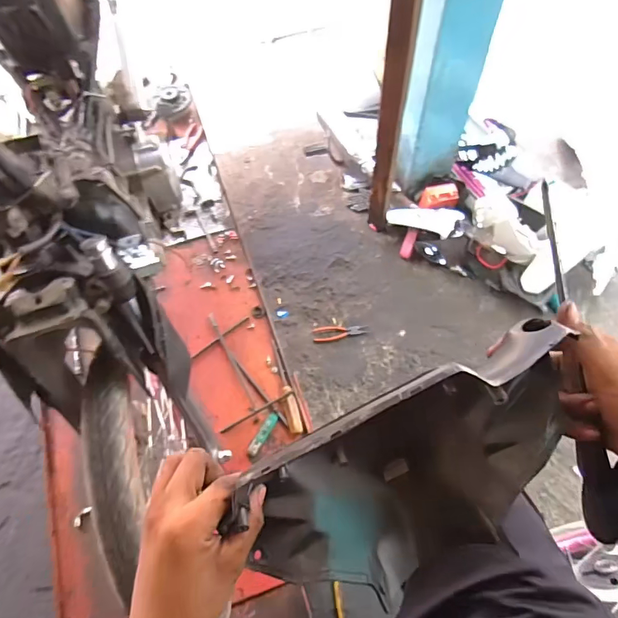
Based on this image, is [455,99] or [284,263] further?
[284,263]

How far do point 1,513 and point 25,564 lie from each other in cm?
20.1

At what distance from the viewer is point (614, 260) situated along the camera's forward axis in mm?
1539

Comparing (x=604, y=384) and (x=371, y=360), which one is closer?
(x=604, y=384)

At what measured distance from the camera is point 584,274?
64.06 inches

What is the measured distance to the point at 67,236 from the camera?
51.5 centimetres

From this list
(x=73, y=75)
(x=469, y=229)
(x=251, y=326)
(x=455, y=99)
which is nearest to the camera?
(x=73, y=75)

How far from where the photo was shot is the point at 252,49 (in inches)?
90.61

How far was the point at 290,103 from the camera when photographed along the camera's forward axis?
7.793ft

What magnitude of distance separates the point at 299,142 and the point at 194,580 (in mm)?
1960

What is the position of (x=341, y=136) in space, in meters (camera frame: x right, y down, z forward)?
(0.134, -0.719, 1.830)

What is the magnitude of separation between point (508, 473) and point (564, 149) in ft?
6.576

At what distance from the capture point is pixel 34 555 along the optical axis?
1297 millimetres

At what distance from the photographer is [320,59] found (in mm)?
2356

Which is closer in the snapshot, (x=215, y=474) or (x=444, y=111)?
(x=215, y=474)

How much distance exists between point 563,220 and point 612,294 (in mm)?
369

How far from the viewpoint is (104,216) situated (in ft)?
1.910

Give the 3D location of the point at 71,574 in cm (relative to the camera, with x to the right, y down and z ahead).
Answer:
(-50.8, 56.8, 93.9)

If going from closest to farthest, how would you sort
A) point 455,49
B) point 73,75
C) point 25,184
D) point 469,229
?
point 25,184, point 73,75, point 455,49, point 469,229

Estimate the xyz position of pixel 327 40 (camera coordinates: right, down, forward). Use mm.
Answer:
(100, -1430, 2344)

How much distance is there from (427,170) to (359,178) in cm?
30.0

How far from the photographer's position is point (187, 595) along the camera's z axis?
292 millimetres

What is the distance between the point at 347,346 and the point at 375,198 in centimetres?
56.0
